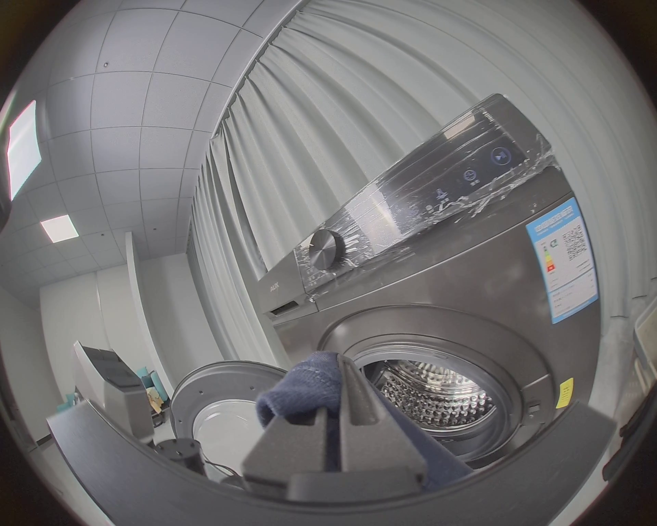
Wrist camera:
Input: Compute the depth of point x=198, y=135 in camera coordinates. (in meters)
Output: Point x=198, y=135 sits about 1.54 metres away.
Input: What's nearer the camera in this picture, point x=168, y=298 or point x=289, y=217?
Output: Point x=289, y=217 is closer to the camera.
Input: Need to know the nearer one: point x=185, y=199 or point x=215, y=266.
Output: Going with point x=215, y=266.
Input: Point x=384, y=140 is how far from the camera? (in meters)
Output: Roughly 0.67 metres.
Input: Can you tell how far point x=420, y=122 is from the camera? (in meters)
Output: Depth: 0.56 metres.
